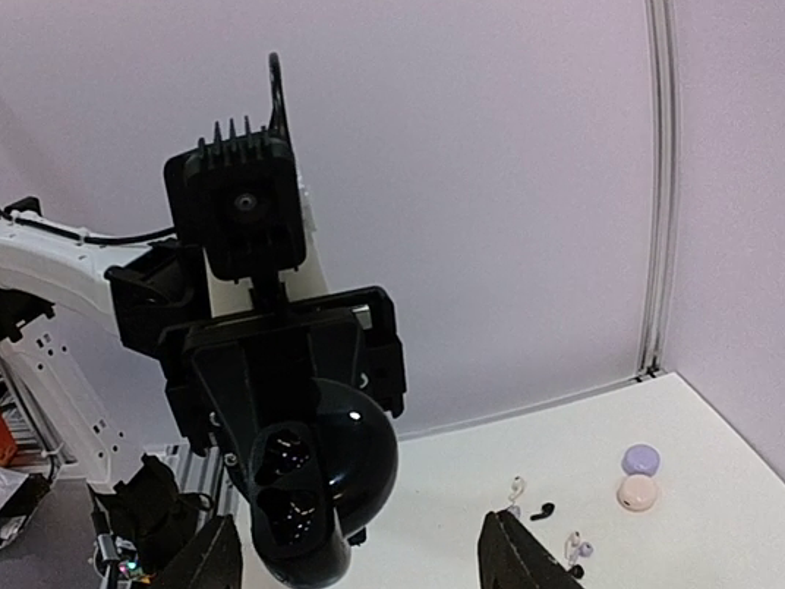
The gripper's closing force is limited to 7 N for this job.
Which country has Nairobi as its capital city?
Kenya
Q: lateral offset of the case seen at (318, 482) from the end effector's fingertips.
left: 0.9 centimeters
Teleop check — nudging the hand 4 centimeters forward, would it still be short of the case seen at (318, 482)? (Y/N)
N
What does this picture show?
A black and white robot arm with a camera mounted on it reaches over a white table with earbuds and two small rounded objects on it, in front of pale panel walls.
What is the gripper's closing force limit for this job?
7 N
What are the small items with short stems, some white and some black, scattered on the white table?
They look like wireless earbuds.
